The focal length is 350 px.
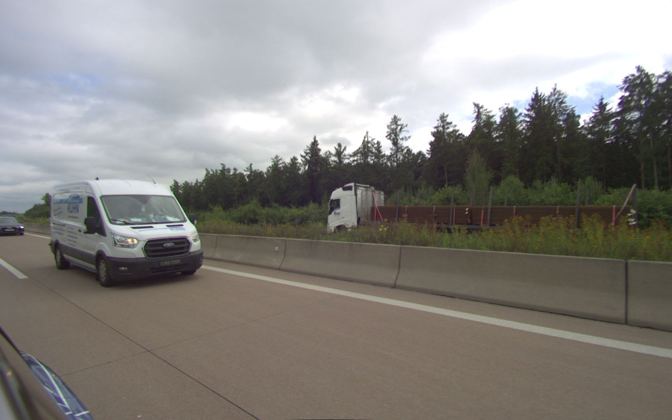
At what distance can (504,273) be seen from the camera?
18.7ft

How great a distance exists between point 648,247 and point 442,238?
3215mm

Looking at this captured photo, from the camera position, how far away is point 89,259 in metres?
9.82

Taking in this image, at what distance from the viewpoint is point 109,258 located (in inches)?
389

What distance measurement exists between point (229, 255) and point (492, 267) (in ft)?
25.5

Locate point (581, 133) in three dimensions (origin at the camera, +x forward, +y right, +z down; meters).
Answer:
(60.95, 43.83, -12.76)

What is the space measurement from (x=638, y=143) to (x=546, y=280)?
77.6m

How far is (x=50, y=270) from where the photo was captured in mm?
9656

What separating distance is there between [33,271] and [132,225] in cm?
263

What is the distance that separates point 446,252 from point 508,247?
1.20 meters

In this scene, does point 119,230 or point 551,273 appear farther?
point 119,230

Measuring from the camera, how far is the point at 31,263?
37.3ft

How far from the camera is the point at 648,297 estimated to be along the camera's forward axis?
454cm

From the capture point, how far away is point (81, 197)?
10.9 m

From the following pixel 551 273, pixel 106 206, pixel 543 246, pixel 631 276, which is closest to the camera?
pixel 631 276

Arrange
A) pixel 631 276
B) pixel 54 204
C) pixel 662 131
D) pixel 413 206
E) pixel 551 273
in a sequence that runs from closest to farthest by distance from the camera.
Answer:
pixel 631 276
pixel 551 273
pixel 54 204
pixel 413 206
pixel 662 131

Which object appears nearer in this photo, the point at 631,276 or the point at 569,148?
the point at 631,276

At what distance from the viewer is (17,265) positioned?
10913 millimetres

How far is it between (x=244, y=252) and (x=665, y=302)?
9.11 m

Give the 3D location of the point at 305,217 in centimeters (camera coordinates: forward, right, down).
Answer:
(6666, -481, 152)

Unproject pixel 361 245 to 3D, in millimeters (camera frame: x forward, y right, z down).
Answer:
(7692, 675, 775)

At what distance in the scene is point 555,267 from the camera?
17.3 feet

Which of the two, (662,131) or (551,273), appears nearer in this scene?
(551,273)
